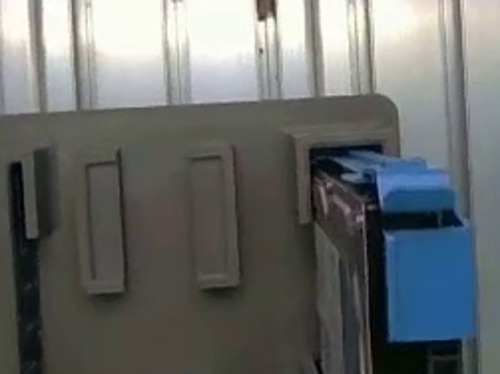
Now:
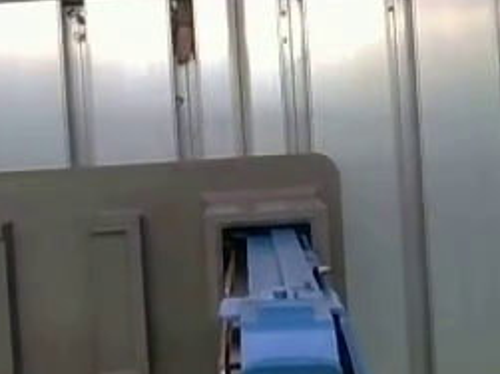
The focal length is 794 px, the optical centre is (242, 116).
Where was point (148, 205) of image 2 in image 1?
[237, 137]
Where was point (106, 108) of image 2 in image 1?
[199, 57]
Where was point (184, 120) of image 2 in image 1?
[264, 68]
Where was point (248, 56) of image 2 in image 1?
[319, 14]
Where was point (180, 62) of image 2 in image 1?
[260, 19]
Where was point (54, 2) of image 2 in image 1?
out of view
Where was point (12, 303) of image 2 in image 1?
[123, 218]
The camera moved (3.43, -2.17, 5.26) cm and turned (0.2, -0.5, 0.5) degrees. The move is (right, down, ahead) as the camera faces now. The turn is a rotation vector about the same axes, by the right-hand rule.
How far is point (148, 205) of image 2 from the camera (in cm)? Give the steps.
In image 1: (237, 137)
Lens distortion: small
With the camera's turn undone = (237, 137) rotated by (-0.2, 0.5, -0.5) degrees = (244, 140)
Shift in x = 244 − 148 = 96 px
Pixels from centre = 244 − 242 = 2 px
Depth = (focal length × move right − pixels from centre × move ahead) / shift = (794 × 3.43 − 2 × 5.26) / 96 = (2723.42 − 10.52) / 96 = 2712.9 / 96 = 28.3 cm
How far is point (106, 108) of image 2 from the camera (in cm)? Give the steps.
In image 1: (199, 57)
Lens distortion: small
With the camera's turn undone = (199, 57) rotated by (-0.2, 0.5, -0.5) degrees = (205, 60)
Shift in x = 205 − 106 = 99 px
Pixels from centre = 205 − 242 = -37 px
Depth = (focal length × move right − pixels from centre × move ahead) / shift = (794 × 3.43 − (-37) × 5.26) / 99 = (2723.42 − (-194.62)) / 99 = 2918.04 / 99 = 29.5 cm
